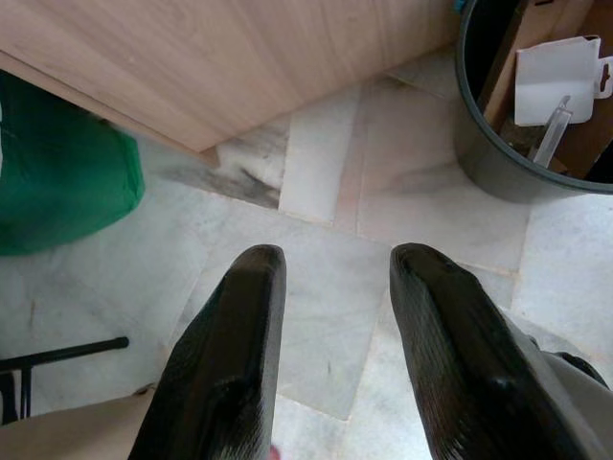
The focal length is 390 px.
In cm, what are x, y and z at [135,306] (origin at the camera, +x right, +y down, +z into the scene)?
(-35.9, 16.0, 81.4)

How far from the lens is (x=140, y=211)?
82.3 cm

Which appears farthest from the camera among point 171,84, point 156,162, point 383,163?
point 156,162

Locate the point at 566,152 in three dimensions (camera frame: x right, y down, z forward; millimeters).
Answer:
(356, -105, 528)

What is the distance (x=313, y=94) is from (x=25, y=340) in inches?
33.05

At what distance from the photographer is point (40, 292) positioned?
878 mm

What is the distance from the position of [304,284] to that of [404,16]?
0.443 m

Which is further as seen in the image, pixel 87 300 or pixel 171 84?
pixel 87 300

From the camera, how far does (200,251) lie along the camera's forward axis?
0.771 meters

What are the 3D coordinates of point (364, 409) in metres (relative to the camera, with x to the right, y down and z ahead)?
(0.096, 0.301, 0.648)

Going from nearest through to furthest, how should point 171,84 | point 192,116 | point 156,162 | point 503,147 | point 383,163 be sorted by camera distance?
point 503,147, point 171,84, point 192,116, point 383,163, point 156,162

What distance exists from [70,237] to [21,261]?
18.1 cm

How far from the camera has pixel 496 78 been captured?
48.0 centimetres

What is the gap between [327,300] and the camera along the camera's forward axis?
0.686m

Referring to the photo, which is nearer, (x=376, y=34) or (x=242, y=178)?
(x=376, y=34)

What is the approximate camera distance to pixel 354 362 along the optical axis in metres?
0.660

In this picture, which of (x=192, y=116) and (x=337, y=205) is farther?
(x=337, y=205)

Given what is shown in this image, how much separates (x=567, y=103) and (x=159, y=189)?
28.26 inches

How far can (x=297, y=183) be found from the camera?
2.373 ft

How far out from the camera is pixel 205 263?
765mm

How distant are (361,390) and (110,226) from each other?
24.33 inches

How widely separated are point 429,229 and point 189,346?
0.635 m

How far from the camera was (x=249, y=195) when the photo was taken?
74.6 cm
